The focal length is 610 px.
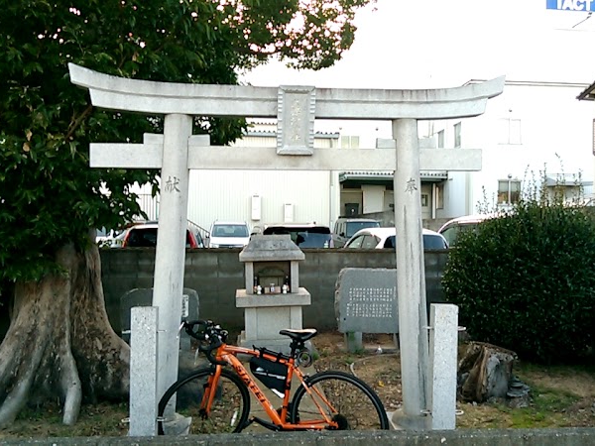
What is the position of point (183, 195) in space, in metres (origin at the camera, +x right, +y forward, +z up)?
(-1.03, 5.60, 0.25)

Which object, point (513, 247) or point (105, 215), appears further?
point (513, 247)

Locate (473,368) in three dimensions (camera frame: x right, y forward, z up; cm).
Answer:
(202, 695, -167)

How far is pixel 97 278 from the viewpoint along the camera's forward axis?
7.71m

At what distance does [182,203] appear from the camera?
18.4ft

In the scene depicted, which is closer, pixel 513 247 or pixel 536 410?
pixel 536 410

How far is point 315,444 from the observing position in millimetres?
3745

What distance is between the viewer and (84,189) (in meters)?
6.34

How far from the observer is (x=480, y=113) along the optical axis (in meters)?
5.82

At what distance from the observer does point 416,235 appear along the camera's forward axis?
563 centimetres

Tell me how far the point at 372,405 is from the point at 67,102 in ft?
14.5

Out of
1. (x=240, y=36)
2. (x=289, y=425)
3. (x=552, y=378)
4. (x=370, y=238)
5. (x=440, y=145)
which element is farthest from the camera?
(x=440, y=145)

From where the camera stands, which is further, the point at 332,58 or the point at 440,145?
the point at 440,145

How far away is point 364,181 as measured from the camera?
1185 inches

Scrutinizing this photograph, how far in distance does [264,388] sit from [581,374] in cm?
403

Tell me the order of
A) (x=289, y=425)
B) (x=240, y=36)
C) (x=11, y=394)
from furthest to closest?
(x=240, y=36), (x=11, y=394), (x=289, y=425)

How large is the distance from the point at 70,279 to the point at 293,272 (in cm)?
315

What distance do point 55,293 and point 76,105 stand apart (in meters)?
2.12

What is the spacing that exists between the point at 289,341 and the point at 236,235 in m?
13.6

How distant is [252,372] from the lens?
18.0ft

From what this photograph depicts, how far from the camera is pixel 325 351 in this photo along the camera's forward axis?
9.08 meters

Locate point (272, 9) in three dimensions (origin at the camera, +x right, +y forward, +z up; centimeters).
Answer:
(-44, 1069, 372)

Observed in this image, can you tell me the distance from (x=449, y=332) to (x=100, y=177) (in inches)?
154
